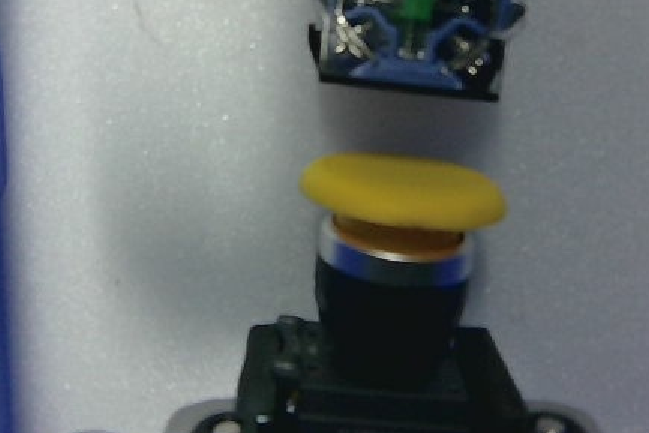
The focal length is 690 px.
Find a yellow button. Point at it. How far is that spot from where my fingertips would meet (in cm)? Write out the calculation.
Where the fingertips would meet: pixel (380, 367), depth ≈ 16.0 cm
Yellow button: pixel (397, 191), depth ≈ 12.8 cm
Forward = object depth - fingertip depth = 12.8 - 16.0 = -3.2 cm
Right of the fingertips ≈ 0.1 cm
Down from the fingertips ≈ -4.4 cm
Straight-line distance = √(forward² + right² + down²) = √((-3.2)² + 0.1² + (-4.4)²) = 5.4 cm
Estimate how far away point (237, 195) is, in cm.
15.6
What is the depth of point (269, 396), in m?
0.126
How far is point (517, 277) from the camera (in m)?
0.159
